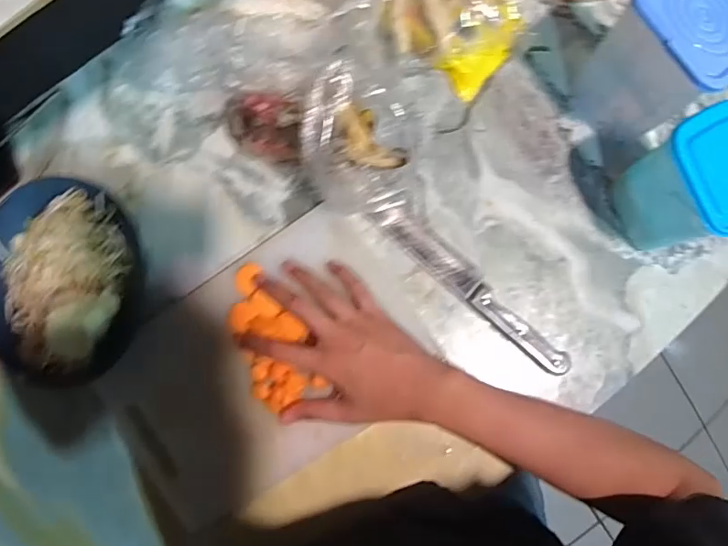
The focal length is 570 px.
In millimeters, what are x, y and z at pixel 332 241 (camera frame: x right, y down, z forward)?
(-28, -28, 510)

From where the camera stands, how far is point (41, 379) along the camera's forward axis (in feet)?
1.601

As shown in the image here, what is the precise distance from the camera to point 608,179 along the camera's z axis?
53.0 centimetres

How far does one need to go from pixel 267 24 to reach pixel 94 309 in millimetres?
300

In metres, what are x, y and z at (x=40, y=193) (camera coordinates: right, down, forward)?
(-0.325, -0.071, 0.499)

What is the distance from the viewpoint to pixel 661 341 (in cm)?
51.4

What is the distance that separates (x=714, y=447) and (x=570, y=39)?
4.480 ft

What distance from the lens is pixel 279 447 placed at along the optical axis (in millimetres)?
486

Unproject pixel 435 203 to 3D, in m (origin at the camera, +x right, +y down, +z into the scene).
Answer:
(0.067, -0.064, 0.523)

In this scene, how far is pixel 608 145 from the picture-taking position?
0.528m

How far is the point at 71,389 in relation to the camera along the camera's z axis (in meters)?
0.489

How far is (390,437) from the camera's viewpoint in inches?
19.72

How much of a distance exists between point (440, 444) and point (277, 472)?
14.9 centimetres

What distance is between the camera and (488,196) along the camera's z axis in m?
0.527

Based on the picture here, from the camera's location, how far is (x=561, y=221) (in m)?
0.524
